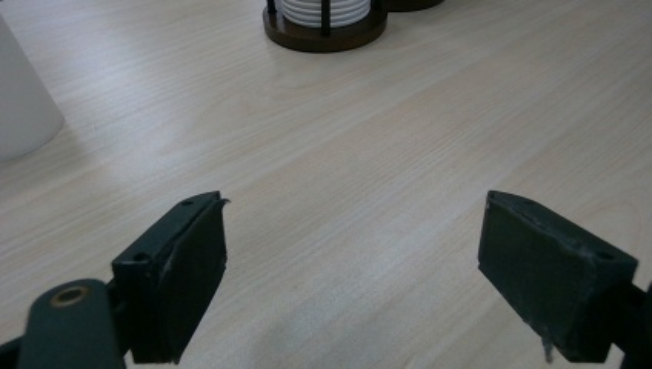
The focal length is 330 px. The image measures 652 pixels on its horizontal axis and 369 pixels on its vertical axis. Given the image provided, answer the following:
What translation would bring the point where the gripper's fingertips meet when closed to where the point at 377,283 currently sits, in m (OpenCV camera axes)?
(0.010, 0.033, 0.020)

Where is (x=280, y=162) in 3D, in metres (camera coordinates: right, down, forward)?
(-0.024, -0.012, 0.181)

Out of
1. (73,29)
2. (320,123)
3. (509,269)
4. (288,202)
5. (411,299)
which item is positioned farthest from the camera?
(73,29)

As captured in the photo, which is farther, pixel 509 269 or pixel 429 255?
pixel 429 255

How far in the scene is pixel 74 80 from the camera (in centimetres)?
24.3

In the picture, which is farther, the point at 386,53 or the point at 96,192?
the point at 386,53

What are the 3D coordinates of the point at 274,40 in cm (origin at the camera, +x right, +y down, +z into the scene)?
(-4.1, -11.6, 26.9)

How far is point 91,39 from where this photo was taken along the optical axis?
0.288 m

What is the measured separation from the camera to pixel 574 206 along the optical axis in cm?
15.6

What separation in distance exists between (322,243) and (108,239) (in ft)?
0.320

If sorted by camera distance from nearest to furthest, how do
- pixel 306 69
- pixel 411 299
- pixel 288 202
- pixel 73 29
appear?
pixel 411 299, pixel 288 202, pixel 306 69, pixel 73 29

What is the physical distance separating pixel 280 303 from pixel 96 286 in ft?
0.250

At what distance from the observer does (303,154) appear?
0.603 feet

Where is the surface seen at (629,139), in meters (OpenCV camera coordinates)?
(0.172, -0.025, 0.186)

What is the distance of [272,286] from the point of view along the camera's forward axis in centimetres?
13.3

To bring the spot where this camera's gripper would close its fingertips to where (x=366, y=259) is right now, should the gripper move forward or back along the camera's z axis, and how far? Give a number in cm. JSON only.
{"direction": "forward", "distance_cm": 2.8}

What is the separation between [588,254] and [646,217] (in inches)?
5.17

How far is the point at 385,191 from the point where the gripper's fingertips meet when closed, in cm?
5.6

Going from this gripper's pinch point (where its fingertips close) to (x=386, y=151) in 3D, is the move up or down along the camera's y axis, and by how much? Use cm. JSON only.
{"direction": "up", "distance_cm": 2.5}

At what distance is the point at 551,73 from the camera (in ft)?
0.767

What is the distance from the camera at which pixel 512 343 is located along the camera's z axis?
116mm

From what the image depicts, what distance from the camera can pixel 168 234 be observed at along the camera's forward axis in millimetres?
72

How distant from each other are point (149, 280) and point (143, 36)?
11.69 inches

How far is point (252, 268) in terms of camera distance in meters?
0.139

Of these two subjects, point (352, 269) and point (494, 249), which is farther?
point (352, 269)

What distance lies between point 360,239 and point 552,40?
0.249 meters

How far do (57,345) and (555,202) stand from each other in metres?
0.186
